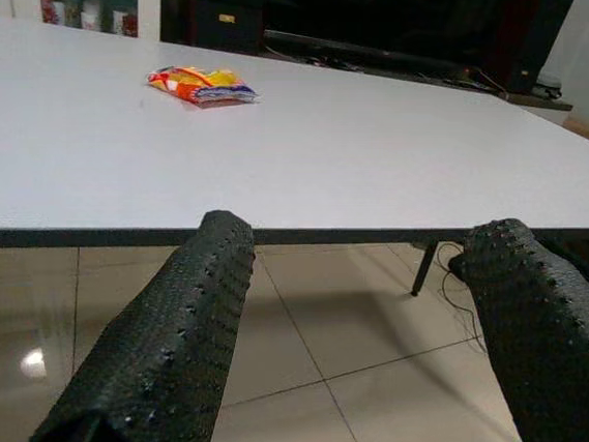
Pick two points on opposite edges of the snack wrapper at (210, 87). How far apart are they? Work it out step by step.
True size ≈ 13.6 cm
Opposite edges: (149, 84), (253, 90)
Size in the image = √((253 − 149)² + (90 − 84)²) = 104 px
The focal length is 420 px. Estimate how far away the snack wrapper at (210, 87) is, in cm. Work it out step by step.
Distance = focal length × true size / size in the image = 420 × 13.6 / 104 = 54.9 cm
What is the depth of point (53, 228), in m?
0.25
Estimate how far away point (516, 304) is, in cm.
7.9
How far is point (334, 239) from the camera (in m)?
0.34
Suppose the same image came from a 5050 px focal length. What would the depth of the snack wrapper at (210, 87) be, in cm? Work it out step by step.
Distance = focal length × true size / size in the image = 5050 × 13.6 / 104 = 660.4 cm
